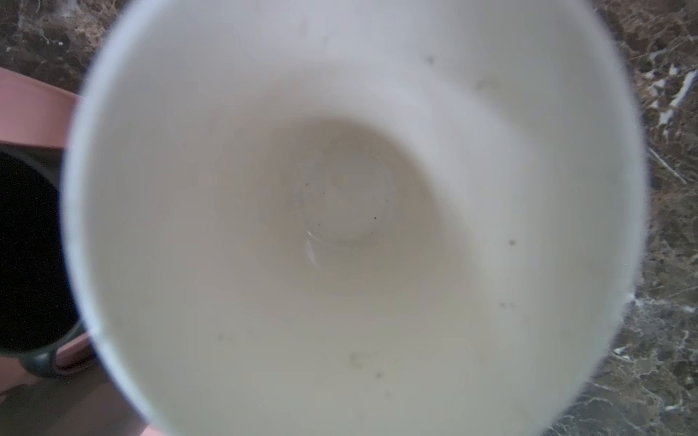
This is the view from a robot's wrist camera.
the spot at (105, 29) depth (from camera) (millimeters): 176
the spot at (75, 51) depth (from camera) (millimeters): 179
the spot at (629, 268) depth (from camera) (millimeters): 40
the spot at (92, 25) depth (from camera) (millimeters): 176
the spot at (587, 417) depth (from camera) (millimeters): 210
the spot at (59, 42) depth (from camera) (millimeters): 178
